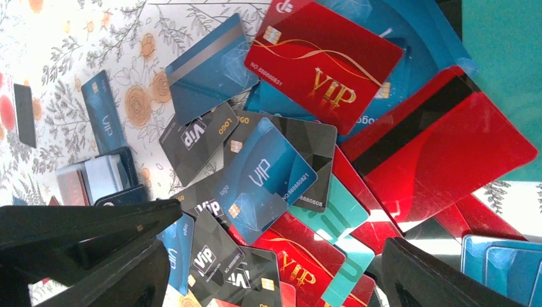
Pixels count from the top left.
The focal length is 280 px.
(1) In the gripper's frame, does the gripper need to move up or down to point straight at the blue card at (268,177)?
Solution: down
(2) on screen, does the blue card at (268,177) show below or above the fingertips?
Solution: above
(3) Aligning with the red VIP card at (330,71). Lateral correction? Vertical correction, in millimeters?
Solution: right by 29 mm, up by 48 mm
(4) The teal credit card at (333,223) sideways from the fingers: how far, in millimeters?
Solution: right by 34 mm
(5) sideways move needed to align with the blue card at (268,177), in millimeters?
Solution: left by 7 mm
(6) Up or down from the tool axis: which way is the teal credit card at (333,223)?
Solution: down
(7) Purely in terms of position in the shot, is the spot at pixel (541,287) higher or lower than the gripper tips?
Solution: lower
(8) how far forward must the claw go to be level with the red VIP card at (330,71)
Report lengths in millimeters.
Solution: about 93 mm
